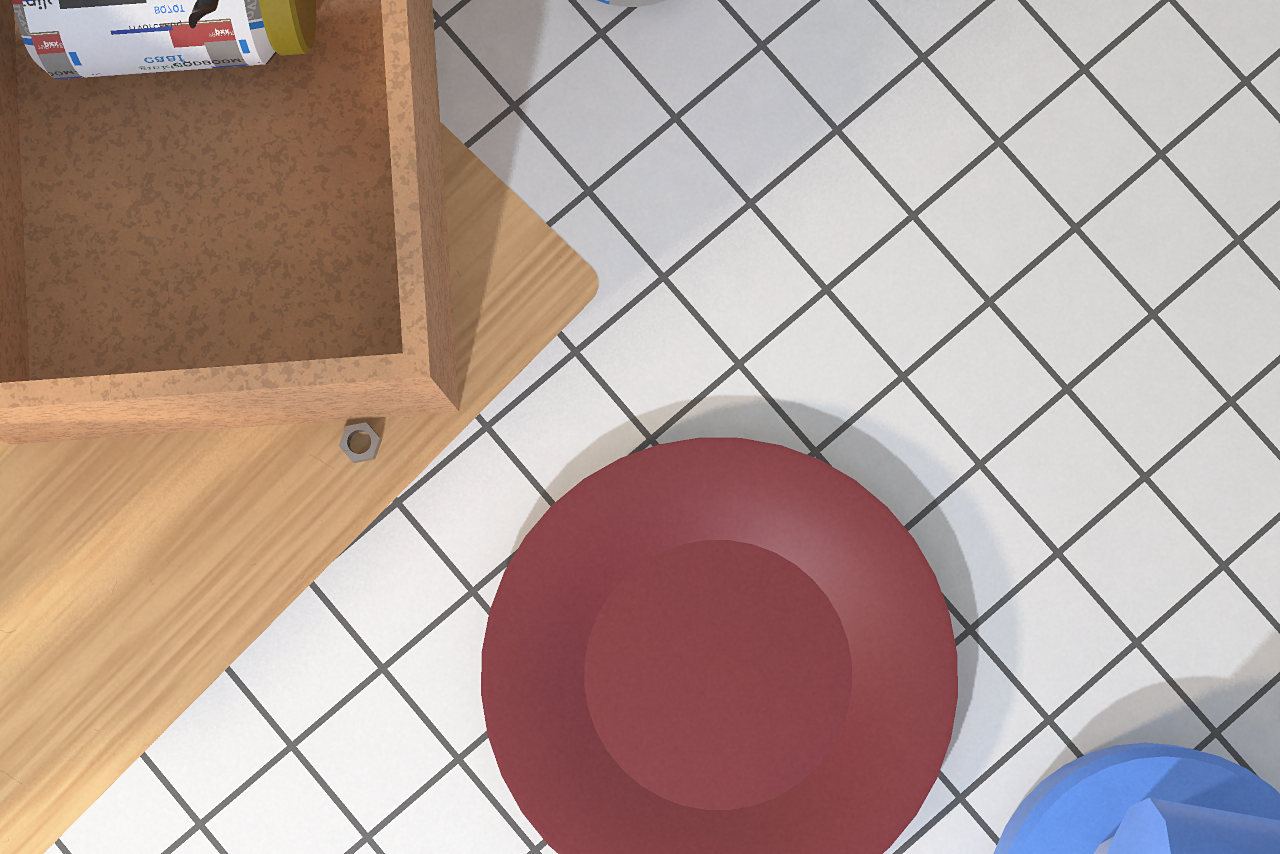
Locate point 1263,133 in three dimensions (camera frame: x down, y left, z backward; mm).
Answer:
(-133, -283, -888)

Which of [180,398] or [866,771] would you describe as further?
[866,771]

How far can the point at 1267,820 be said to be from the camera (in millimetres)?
659

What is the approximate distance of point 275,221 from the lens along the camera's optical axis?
0.881 metres

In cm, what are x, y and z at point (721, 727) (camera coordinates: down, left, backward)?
(13.2, -3.6, -85.7)

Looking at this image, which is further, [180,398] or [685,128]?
[685,128]

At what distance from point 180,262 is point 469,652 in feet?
0.715

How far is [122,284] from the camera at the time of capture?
878mm

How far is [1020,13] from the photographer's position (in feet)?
2.934

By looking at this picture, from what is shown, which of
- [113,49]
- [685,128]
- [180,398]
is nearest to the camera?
[180,398]

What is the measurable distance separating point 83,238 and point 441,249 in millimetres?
168

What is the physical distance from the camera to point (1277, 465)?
87.3 cm

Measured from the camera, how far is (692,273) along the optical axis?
88.2 cm

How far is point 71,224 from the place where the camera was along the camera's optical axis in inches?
34.69

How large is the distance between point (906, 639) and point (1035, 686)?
0.207 ft

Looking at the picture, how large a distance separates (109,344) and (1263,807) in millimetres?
540

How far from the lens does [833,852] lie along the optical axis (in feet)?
2.758

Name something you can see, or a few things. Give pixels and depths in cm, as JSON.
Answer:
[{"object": "plate", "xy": [719, 660], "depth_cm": 86.0}]
